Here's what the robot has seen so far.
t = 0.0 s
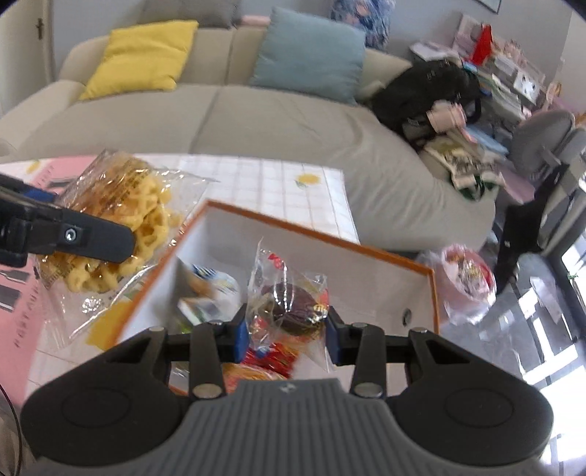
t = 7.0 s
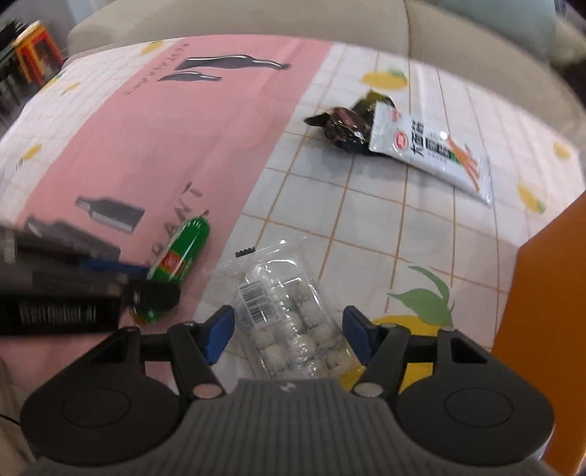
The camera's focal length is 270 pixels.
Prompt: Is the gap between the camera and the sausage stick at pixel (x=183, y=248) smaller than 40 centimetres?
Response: Yes

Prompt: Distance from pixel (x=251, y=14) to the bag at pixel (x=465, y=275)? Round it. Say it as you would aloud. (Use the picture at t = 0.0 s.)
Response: One hundred forty-five centimetres

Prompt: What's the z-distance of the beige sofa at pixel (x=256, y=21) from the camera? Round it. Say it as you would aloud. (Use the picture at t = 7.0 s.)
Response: Forty centimetres

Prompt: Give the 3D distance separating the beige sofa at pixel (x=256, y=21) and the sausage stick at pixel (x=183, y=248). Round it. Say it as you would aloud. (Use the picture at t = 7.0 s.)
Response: Fifty centimetres

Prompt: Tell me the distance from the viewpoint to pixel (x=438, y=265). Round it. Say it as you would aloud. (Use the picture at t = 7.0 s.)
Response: Nineteen centimetres

